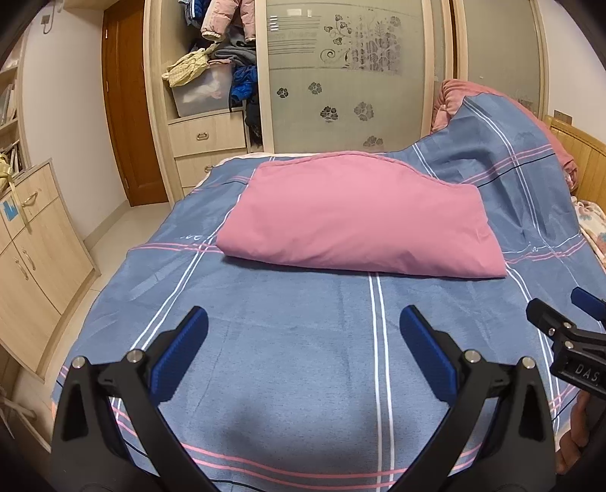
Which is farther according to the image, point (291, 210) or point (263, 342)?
point (291, 210)

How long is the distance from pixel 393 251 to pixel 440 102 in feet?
3.101

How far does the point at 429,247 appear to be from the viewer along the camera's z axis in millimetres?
333

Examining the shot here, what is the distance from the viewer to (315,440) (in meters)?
0.166

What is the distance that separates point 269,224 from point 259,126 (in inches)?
32.79

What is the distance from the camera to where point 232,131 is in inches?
40.66

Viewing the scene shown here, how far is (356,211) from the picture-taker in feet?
1.167

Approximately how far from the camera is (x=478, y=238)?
362 millimetres

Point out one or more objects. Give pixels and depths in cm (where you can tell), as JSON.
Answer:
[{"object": "wooden cabinet", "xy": [30, 246]}, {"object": "blue striped sheet", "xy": [288, 341], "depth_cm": 26.8}, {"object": "folded pink quilt", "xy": [360, 216], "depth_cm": 35.2}]

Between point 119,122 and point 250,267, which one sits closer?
point 250,267

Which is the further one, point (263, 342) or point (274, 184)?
point (274, 184)

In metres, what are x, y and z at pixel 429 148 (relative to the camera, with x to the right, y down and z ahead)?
(0.497, -0.364, 0.753)

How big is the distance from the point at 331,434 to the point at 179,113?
1368 mm

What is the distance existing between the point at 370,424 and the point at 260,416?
0.114m

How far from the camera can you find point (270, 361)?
0.244 m

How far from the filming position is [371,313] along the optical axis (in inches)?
11.91

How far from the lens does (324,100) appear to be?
2.953 ft

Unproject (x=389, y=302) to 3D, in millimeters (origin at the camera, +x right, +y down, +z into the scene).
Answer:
(129, 89, 317)
